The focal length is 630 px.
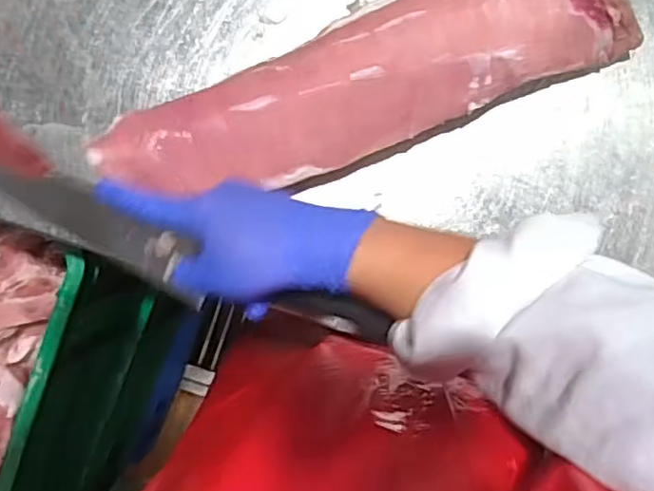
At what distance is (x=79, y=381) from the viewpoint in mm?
763

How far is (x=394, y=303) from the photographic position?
35.3cm

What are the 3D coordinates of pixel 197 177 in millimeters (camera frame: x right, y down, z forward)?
(-100, -53, 490)

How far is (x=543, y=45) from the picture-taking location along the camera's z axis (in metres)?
0.482

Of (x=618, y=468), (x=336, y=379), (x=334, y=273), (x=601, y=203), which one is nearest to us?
(x=618, y=468)

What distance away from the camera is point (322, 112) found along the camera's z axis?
0.480 meters

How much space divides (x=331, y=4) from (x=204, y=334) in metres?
1.003

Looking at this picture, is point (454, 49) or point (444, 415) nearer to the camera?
point (444, 415)

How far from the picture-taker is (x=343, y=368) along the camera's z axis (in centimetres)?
40.9

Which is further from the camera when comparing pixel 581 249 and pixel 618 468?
pixel 581 249

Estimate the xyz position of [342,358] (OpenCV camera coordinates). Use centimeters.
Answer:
(1.1, 7.6, 42.8)

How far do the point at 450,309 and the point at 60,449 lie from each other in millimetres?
641

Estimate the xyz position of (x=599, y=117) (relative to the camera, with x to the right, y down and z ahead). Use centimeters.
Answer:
(23.9, -11.2, 52.8)

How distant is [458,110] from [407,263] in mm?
200

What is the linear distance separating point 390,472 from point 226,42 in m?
0.391

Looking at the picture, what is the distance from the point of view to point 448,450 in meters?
0.323

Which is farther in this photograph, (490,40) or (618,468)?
(490,40)

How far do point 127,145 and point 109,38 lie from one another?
4.84 inches

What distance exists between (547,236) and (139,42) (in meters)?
0.394

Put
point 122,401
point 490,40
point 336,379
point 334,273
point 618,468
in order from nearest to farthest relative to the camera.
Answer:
point 618,468 → point 334,273 → point 336,379 → point 490,40 → point 122,401

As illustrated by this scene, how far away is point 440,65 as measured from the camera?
1.561 ft

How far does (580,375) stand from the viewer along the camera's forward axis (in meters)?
0.281

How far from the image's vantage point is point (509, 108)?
1.767ft
